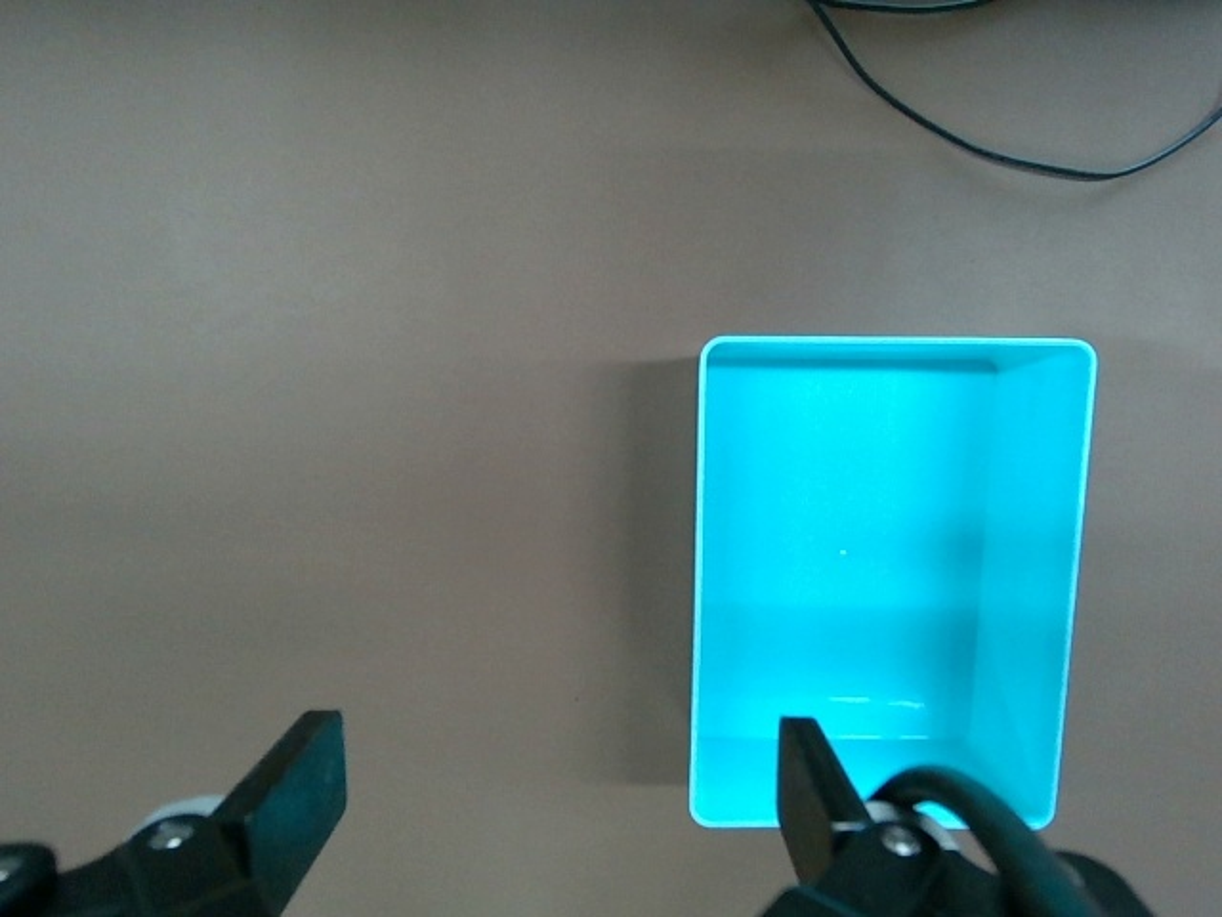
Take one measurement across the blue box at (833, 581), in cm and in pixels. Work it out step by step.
Actual size ≈ 25.2 cm
Opposite edges: (696, 578), (1074, 587)
Size in pixels = √((1074 − 696)² + (587 − 578)²) = 378 px
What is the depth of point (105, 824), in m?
0.597
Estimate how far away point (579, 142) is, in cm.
52.8
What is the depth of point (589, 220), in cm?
53.4
